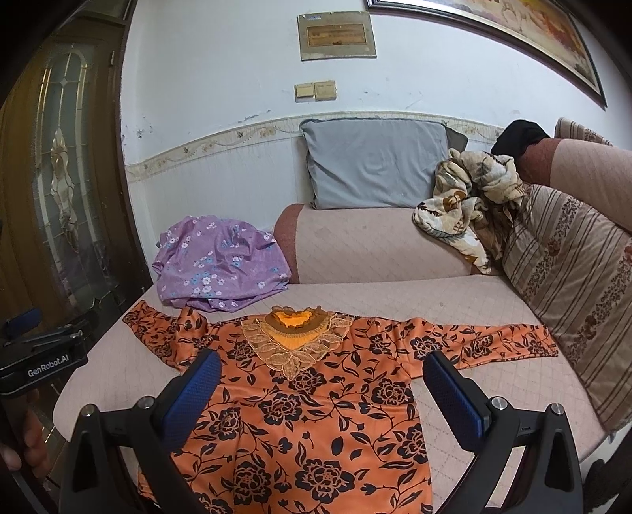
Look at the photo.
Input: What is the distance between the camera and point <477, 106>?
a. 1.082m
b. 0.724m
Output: b. 0.724m
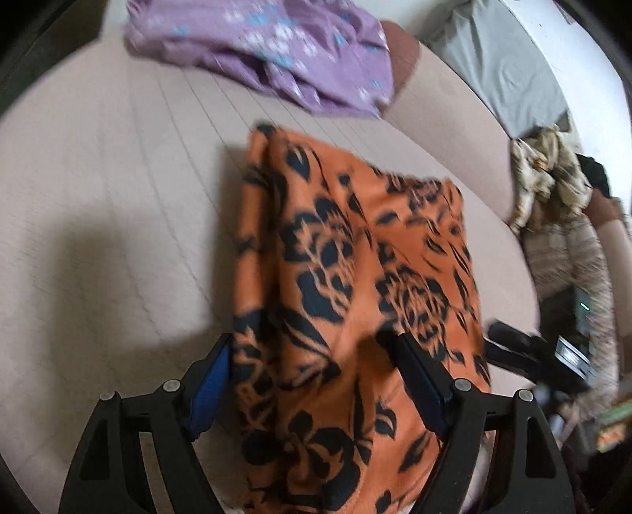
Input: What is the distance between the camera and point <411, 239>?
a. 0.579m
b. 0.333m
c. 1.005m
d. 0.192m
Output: d. 0.192m
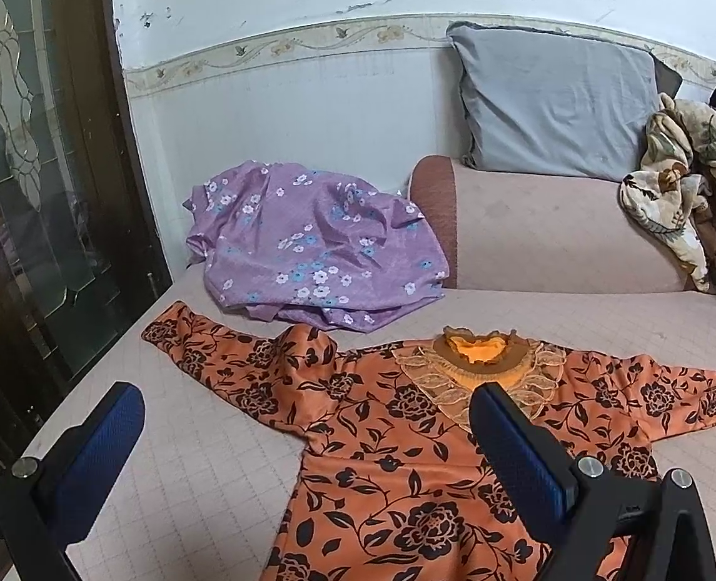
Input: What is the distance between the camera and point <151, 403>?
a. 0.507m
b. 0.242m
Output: a. 0.507m
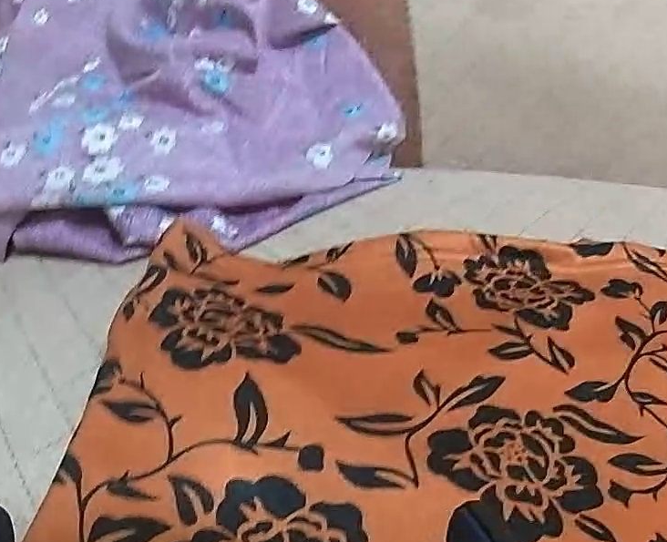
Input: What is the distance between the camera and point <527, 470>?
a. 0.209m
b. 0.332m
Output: a. 0.209m
